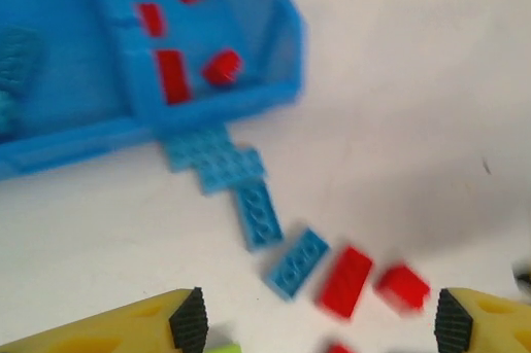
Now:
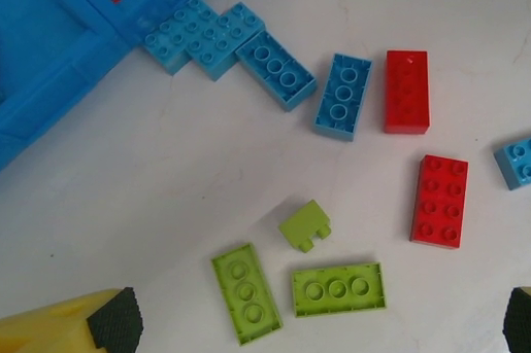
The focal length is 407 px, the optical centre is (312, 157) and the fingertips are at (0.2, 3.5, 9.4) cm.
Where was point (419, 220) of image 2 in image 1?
out of view
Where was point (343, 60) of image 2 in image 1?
[312, 236]
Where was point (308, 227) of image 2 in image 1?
out of view
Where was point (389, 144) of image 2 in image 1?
[315, 318]
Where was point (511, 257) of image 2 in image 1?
out of view
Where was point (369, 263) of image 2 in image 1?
out of view
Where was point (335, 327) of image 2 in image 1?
out of view
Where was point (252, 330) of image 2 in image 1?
out of view
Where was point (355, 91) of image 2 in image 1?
[308, 264]
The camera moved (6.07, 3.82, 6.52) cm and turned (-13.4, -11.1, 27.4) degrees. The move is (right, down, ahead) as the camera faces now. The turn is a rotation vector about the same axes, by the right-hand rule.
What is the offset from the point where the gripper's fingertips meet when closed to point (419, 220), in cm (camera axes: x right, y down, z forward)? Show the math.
In image 1: out of view, so can't triangulate
Depth by eye ≈ 28.6 cm
Right of the camera = (x - centre x) * depth / focal length = (419 - 312) * 28.6 / 407 = 7.5 cm
Down from the camera = (y - centre y) * depth / focal length = (220 - 157) * 28.6 / 407 = 4.4 cm
From the fingertips = (right, down, depth) - fingertips = (7.5, 4.4, 28.6) - (0.2, 3.5, 9.4) = (7.3, 0.9, 19.2) cm
Would the fingertips close on that exact spot? no
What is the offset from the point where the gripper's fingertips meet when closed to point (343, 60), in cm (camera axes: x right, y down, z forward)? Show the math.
In image 1: (312, 236)
Lens distortion: small
With the camera's turn undone = (312, 236) rotated by (13.4, 11.1, -27.4) degrees = (403, 116)
Shift in x = 403 - 343 = 60 px
Pixels from centre = 403 - 312 = 91 px
Depth = (focal length * move right - pixels from centre * move ahead) / shift = (407 * 6.07 - 91 * 6.52) / 60 = (2470.49 - 593.32) / 60 = 1877.17 / 60 = 31.3 cm
Right of the camera = (x - centre x) * depth / focal length = (343 - 312) * 31.3 / 407 = 2.4 cm
Down from the camera = (y - centre y) * depth / focal length = (60 - 157) * 31.3 / 407 = -7.5 cm
From the fingertips = (right, down, depth) - fingertips = (2.4, -7.5, 31.3) - (0.2, 3.5, 9.4) = (2.2, -11.0, 21.9) cm
Would the fingertips close on that exact spot? no
